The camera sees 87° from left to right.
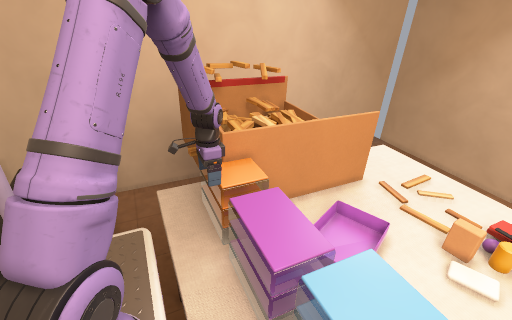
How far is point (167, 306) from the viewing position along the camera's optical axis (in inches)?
60.66

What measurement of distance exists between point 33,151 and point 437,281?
1120 mm

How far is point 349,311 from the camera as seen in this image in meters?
0.430

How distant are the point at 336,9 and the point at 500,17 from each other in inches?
55.66

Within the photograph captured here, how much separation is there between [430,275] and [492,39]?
2.654 metres

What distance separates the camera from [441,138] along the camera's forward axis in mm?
3031

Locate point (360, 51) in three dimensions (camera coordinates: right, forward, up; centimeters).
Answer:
(112.9, 292.5, 117.2)

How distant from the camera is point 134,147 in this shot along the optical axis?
7.749 feet

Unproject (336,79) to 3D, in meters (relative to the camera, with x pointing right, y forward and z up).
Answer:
(0.879, 2.957, 0.879)

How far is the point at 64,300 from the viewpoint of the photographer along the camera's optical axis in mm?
290

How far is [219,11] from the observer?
7.102 feet

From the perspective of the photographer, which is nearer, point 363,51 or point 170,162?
point 170,162

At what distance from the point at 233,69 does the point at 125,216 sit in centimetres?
154.7

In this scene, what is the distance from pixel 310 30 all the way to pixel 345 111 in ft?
3.525

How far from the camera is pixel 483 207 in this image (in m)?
1.272

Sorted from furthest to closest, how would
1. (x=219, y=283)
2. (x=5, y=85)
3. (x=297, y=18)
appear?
(x=297, y=18) → (x=5, y=85) → (x=219, y=283)

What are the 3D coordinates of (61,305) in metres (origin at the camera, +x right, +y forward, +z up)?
(-0.206, 0.287, -0.154)

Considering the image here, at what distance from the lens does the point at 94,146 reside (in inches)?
12.53

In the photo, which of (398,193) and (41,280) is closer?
(41,280)

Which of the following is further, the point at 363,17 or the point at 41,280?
the point at 363,17

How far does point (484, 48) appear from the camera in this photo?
2532 mm

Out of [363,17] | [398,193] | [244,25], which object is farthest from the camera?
[363,17]

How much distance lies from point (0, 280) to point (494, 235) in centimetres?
148.5
